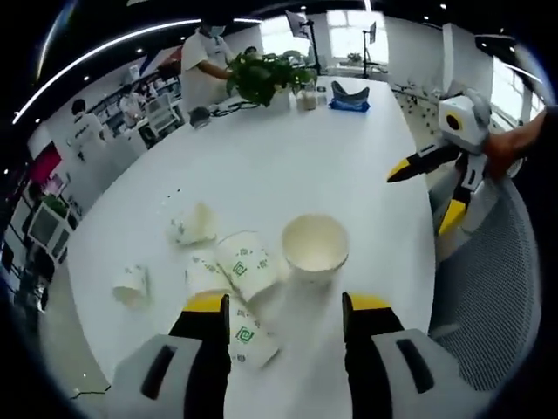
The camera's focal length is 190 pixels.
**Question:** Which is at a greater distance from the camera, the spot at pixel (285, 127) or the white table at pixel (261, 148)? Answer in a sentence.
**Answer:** Of the spot at pixel (285, 127) and the white table at pixel (261, 148), the one with the larger depth is the spot at pixel (285, 127).

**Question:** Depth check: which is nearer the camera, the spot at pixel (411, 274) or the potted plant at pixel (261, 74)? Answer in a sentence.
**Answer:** Of the spot at pixel (411, 274) and the potted plant at pixel (261, 74), the lower depth value goes to the spot at pixel (411, 274).

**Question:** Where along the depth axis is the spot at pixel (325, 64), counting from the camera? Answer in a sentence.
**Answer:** The distance between the camera and the spot at pixel (325, 64) comes out to 3102 millimeters.

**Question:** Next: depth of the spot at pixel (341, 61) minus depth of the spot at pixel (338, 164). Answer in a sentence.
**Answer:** Along the viewing axis, the spot at pixel (341, 61) lies beyond the spot at pixel (338, 164) by 2624 millimeters.

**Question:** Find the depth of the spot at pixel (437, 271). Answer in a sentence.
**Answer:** The distance between the camera and the spot at pixel (437, 271) comes out to 219 millimeters.

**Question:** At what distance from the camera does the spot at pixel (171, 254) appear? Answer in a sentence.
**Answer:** Seen from the camera, the spot at pixel (171, 254) lies at a depth of 310 millimeters.

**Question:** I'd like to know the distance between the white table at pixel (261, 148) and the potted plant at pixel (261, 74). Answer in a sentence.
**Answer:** Measured in 3D, the distance from the white table at pixel (261, 148) to the potted plant at pixel (261, 74) is 332 millimeters.

